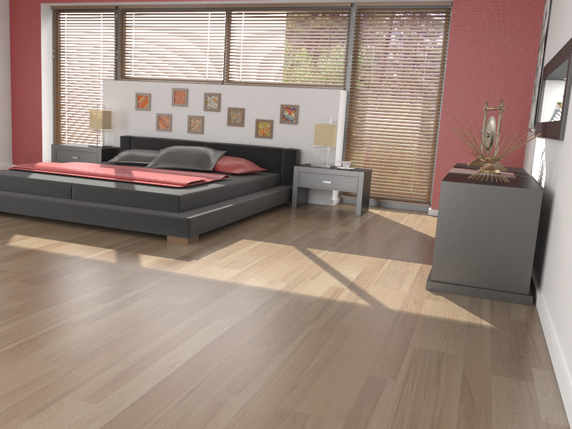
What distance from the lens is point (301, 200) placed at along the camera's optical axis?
19.0 feet

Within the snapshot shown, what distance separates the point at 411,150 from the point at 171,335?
13.8 feet

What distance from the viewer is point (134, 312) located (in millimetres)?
2506

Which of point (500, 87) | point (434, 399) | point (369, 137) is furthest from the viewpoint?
point (369, 137)

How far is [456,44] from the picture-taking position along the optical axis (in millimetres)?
5464

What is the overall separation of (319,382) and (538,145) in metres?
2.98

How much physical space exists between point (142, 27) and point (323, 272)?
4653 mm

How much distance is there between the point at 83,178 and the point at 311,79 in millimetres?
2775

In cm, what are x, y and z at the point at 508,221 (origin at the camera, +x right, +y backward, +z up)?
(116, -298, -4)

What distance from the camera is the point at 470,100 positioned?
5.49 meters

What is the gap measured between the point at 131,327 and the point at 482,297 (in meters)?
1.84

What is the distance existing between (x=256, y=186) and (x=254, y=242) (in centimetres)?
134

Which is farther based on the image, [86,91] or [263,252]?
[86,91]

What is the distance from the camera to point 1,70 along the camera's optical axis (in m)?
7.11

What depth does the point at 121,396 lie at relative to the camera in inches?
70.0

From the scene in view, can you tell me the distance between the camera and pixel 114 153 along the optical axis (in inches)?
258

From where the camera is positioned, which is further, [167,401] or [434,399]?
[434,399]

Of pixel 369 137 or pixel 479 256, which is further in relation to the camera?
pixel 369 137

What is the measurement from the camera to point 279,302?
109 inches

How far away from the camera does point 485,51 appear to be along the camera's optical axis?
5.39 metres

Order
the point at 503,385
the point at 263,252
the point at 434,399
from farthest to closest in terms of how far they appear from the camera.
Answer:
the point at 263,252 → the point at 503,385 → the point at 434,399

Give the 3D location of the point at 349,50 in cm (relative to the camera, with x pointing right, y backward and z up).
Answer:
(66, -601, 174)

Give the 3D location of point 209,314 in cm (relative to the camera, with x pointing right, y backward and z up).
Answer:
(-34, -254, -45)
